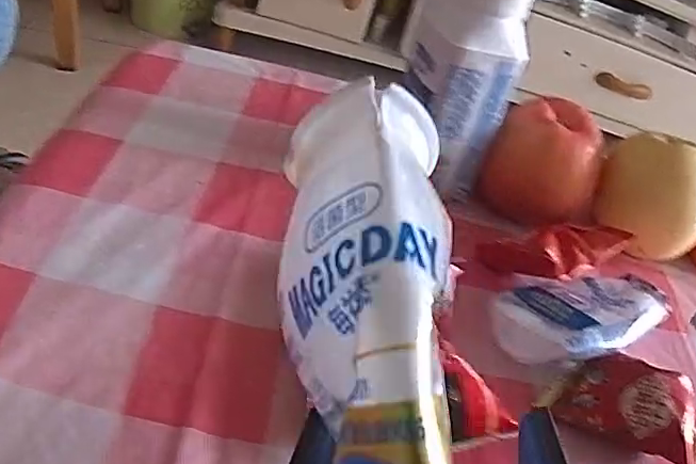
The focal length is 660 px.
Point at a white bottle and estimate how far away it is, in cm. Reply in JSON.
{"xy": [471, 8], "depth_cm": 30.4}
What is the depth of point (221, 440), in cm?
21.7
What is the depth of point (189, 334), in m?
0.25
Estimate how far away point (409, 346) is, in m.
0.09
